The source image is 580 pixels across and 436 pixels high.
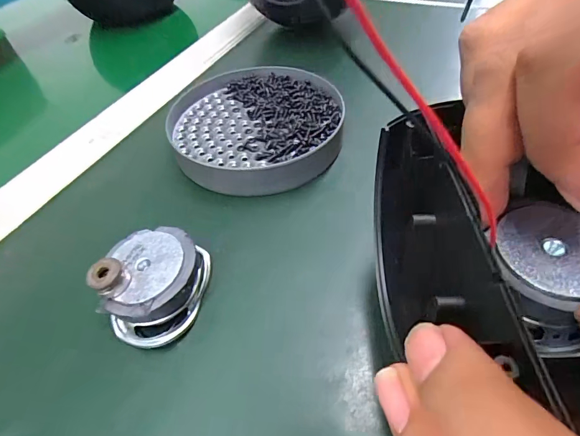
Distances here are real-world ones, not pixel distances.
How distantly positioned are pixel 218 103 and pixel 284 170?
0.314ft

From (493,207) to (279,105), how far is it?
0.17m

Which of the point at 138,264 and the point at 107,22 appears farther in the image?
the point at 107,22

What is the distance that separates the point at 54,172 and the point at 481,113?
0.25m

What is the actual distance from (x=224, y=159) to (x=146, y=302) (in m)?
0.10

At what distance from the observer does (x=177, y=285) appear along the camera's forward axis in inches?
6.10

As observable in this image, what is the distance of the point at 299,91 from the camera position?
0.27 metres

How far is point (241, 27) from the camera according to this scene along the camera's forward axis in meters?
0.37

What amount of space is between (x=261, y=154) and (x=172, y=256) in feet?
0.30

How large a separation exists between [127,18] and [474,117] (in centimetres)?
41.1

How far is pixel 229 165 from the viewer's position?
224 millimetres

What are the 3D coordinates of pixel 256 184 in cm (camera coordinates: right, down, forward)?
(-1.9, -1.9, 21.3)

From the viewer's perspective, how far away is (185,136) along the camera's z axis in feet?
0.81

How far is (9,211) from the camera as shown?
0.23 meters

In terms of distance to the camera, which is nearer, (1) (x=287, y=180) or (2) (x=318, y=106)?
(1) (x=287, y=180)

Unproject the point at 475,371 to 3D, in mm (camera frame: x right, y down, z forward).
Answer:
(34, 28, 69)

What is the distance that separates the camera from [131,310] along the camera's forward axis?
152mm

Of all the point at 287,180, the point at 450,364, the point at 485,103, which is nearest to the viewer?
the point at 450,364

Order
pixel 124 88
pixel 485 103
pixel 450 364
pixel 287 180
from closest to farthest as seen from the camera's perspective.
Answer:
pixel 450 364, pixel 485 103, pixel 287 180, pixel 124 88

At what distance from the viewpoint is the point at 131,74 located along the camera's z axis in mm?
463

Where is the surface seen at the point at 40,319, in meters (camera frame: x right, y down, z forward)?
(-0.123, 0.050, 0.186)

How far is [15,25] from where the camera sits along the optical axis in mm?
558

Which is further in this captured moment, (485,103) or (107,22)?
(107,22)
